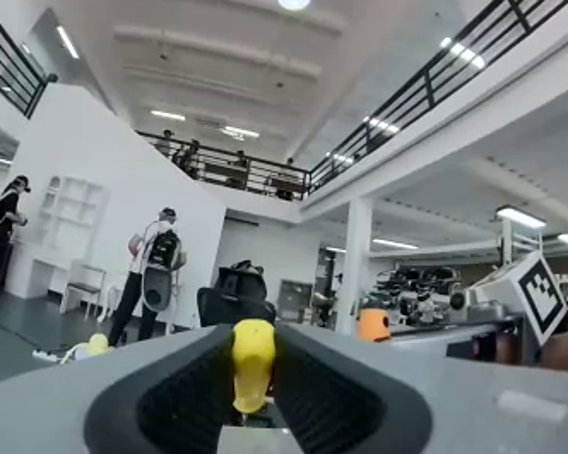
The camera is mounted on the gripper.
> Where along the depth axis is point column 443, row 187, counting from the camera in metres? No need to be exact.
3.6 m
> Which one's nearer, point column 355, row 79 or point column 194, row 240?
point column 194, row 240
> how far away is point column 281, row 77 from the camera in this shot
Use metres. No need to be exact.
6.4 m
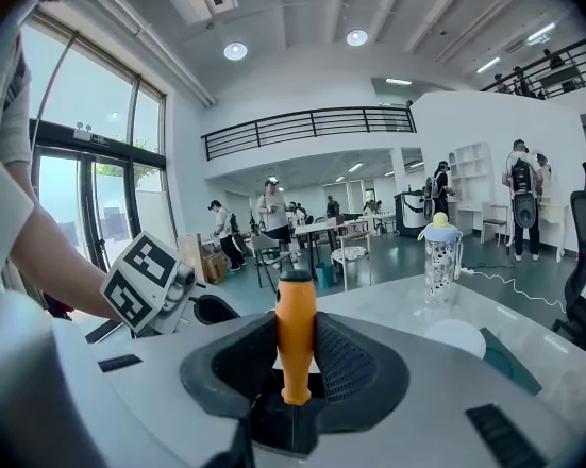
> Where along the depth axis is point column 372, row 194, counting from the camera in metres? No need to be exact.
6.6 m
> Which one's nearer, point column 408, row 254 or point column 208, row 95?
point column 408, row 254
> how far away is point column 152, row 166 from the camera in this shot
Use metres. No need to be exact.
2.5 m
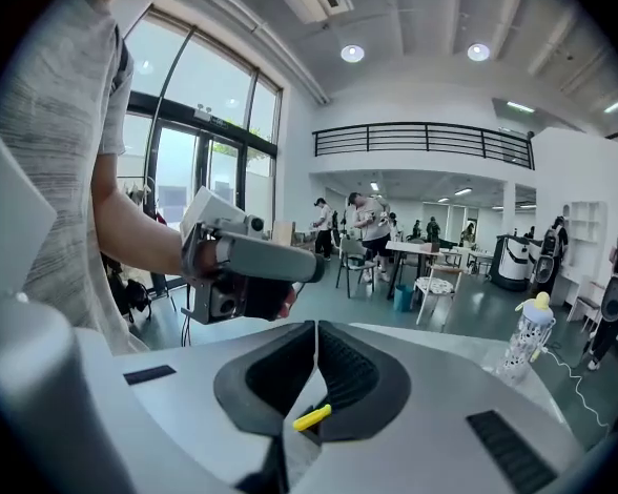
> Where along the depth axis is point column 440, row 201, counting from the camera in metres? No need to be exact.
5.0 m
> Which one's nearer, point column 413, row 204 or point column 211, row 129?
point column 211, row 129
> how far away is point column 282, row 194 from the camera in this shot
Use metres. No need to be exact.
3.6 m
